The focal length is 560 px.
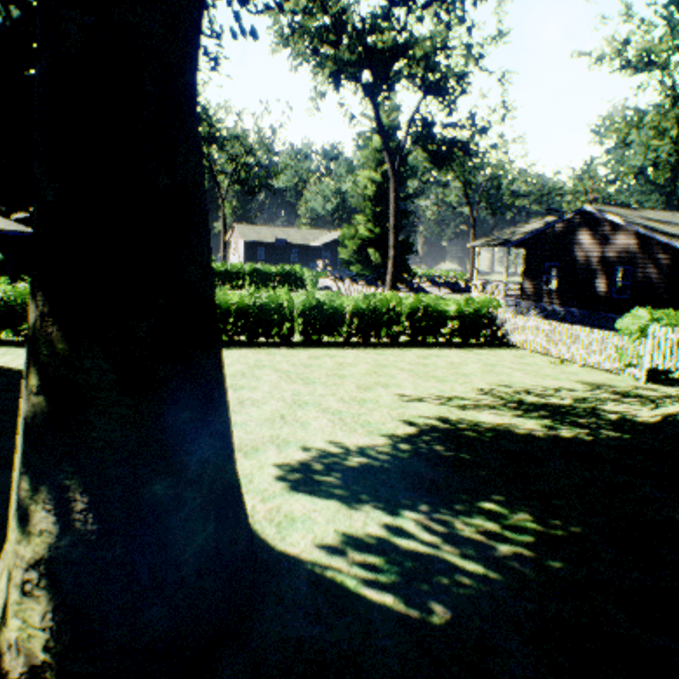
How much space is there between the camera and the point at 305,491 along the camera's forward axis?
8.13 m

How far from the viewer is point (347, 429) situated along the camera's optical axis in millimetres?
11198

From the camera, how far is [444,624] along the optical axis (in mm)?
5493

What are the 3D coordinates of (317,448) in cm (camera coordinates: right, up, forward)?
(-41, -194, 997)

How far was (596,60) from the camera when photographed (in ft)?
163

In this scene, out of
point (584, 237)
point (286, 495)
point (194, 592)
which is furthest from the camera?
point (584, 237)

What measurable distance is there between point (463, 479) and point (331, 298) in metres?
13.0

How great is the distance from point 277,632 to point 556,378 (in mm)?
14762

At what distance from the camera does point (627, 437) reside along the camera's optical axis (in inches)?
481

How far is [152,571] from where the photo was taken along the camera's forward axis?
4.12 m

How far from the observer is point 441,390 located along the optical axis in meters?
15.1

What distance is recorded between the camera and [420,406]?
43.8ft

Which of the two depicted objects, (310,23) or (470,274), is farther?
(470,274)

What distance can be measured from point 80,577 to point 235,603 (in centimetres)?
158

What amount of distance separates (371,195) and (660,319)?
32720mm

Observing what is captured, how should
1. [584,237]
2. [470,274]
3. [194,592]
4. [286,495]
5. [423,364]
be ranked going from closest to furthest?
[194,592] → [286,495] → [423,364] → [584,237] → [470,274]

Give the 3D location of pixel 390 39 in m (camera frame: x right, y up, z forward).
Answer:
(2.72, 16.38, 30.76)

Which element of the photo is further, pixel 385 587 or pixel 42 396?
pixel 385 587

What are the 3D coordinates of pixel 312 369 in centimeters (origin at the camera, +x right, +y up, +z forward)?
(-84, -90, 1649)

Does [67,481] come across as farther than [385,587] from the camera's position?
No

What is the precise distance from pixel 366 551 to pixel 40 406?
411 cm

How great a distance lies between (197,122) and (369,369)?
12.9 meters

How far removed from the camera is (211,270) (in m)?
4.82
